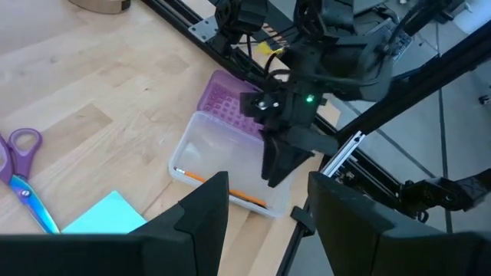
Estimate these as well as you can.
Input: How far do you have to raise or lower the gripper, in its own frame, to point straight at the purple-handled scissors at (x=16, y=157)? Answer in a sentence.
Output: The gripper's vertical error to the purple-handled scissors at (x=16, y=157), expressed in its own frame, is 77 millimetres down.
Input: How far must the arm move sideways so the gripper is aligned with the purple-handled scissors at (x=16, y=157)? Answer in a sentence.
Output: Compared with the fingertips, the purple-handled scissors at (x=16, y=157) sits off to the side by 316 millimetres to the left.
